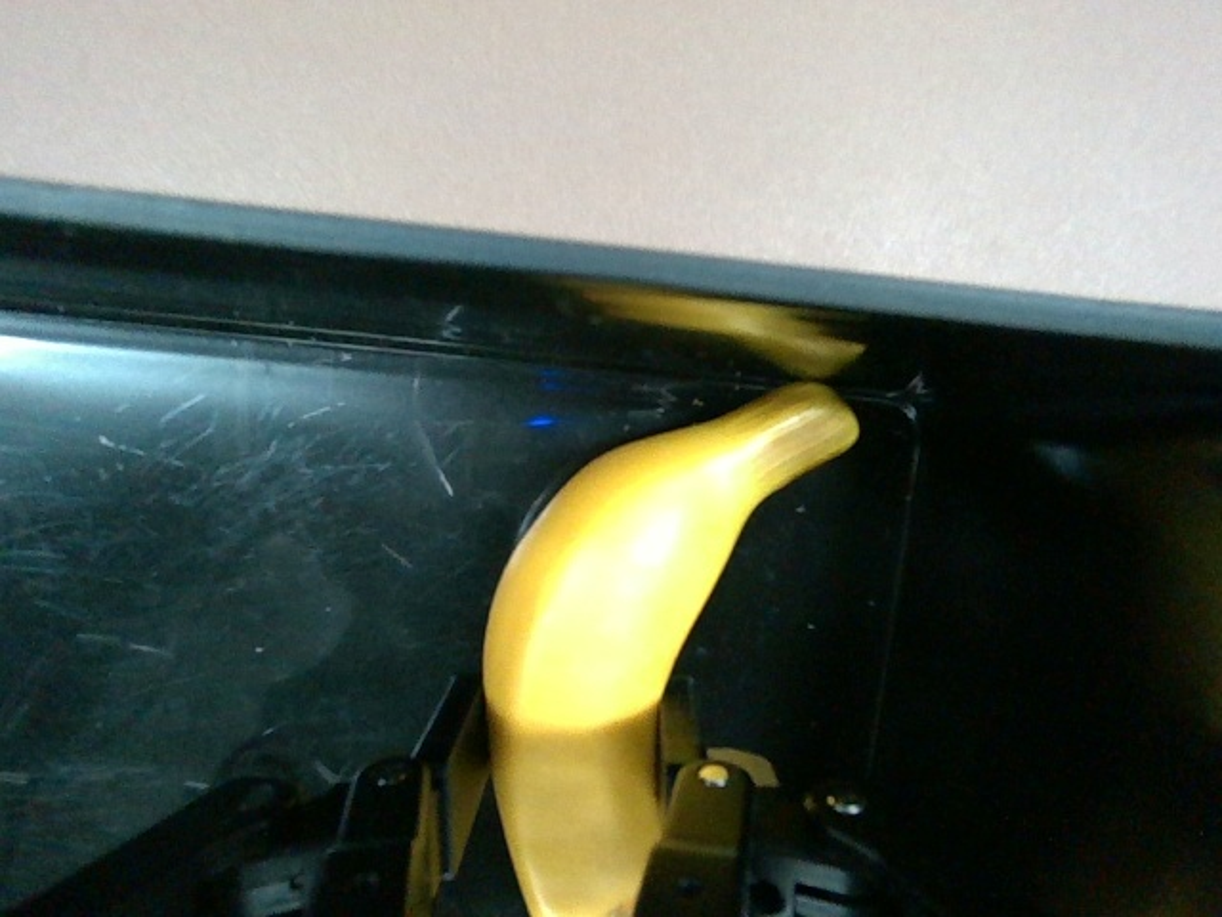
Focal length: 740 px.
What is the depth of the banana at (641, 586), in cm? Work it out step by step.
Physical size: about 9.1 cm
Opposite edges: (512, 860), (722, 416)
Apparent size = sqrt((722 - 512)^2 + (860 - 416)^2) = 491 px
Distance = focal length * physical size / apparent size = 740 * 9.1 / 491 = 13.7 cm
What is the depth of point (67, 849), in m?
0.18
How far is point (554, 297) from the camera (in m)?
0.10
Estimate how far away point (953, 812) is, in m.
0.16
